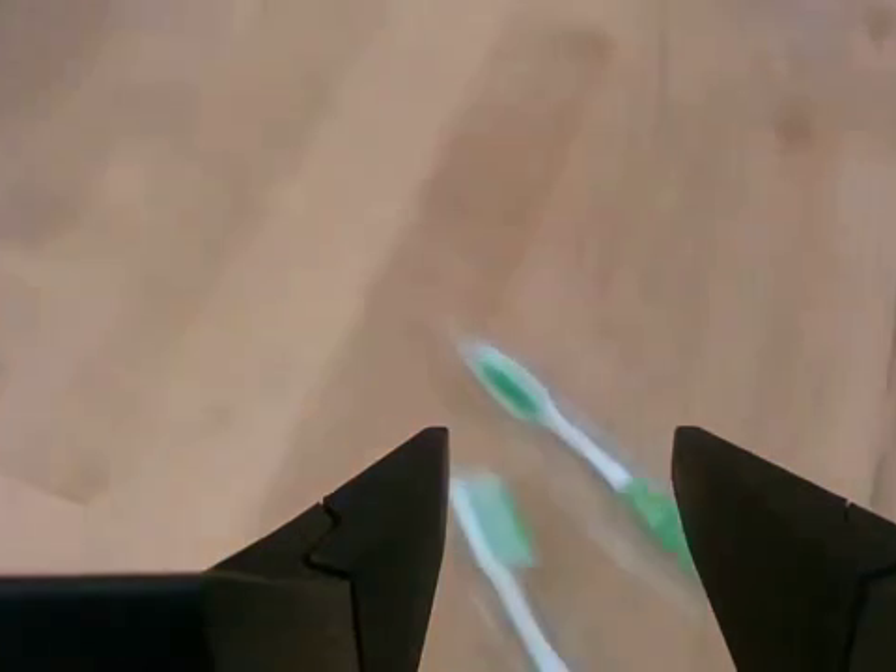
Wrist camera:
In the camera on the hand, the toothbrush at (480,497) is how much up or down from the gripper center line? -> About 0.057m down.
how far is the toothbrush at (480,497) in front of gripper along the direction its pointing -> Looks like 0.068m.
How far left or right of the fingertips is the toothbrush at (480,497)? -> Around 0.018m to the left.
